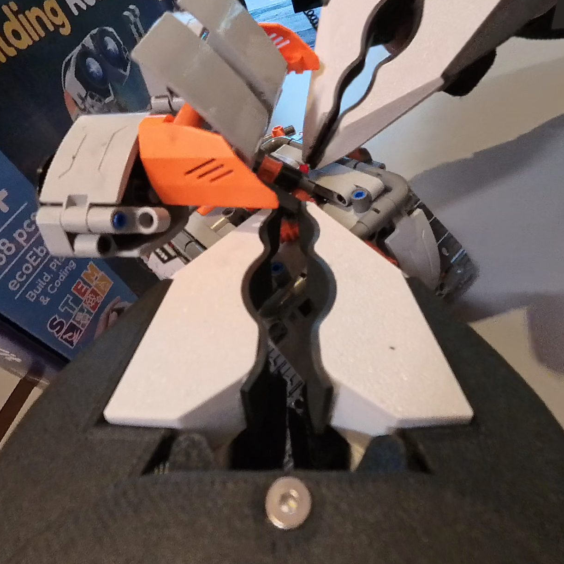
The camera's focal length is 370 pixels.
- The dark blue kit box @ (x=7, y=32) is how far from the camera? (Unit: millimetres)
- Roughly 178 millimetres
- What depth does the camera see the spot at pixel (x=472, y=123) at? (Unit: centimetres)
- Roughly 33.7 centimetres
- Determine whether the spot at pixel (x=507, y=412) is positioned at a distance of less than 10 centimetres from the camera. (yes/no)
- Yes
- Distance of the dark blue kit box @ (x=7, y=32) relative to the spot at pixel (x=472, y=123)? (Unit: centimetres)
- Roughly 35.9 centimetres
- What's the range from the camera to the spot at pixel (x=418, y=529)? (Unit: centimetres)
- Roughly 5.0 centimetres
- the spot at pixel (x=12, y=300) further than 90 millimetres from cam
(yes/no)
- Yes
